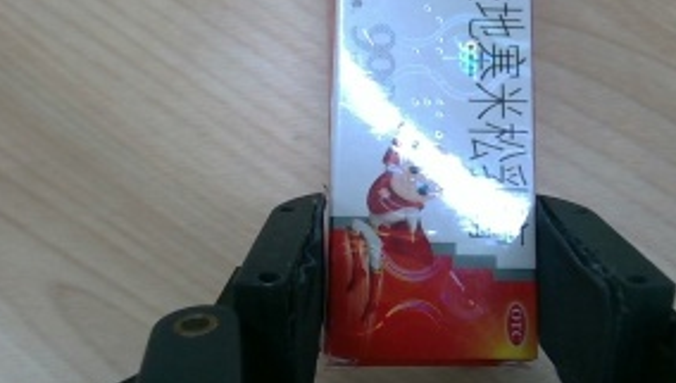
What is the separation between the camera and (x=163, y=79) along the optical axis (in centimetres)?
13.1

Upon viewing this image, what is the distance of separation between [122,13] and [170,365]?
0.102 m

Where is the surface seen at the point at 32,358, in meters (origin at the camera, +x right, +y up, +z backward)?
(-0.070, -0.039, -0.124)

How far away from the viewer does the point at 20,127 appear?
13.2 cm

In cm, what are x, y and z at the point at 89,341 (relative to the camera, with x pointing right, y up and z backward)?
(-5.7, -3.5, -12.3)

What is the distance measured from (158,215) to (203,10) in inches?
2.05

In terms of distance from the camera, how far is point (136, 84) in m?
0.131

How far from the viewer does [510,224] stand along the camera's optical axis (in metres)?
0.090

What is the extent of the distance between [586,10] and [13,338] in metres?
0.160

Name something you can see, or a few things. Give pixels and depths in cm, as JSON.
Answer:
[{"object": "red-and-white carton", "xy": [432, 132], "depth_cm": 9.3}]

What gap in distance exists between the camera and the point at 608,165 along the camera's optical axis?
0.122m

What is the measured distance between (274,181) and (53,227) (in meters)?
0.053

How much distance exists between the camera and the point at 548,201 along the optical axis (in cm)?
9.1

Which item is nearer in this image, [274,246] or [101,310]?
[274,246]

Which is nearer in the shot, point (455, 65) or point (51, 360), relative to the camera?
point (455, 65)

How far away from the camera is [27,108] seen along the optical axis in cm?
13.2

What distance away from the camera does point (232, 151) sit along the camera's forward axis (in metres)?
0.127

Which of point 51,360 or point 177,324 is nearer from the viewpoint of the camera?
point 177,324
